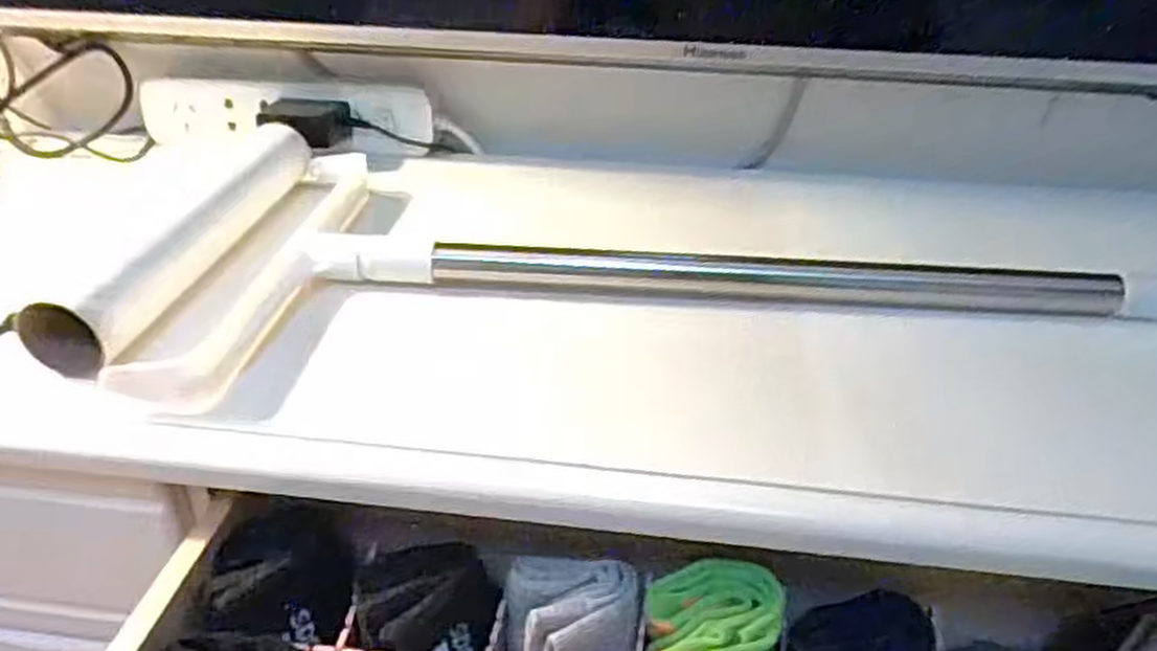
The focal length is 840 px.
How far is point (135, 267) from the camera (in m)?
0.47
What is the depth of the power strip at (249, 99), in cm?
63.1
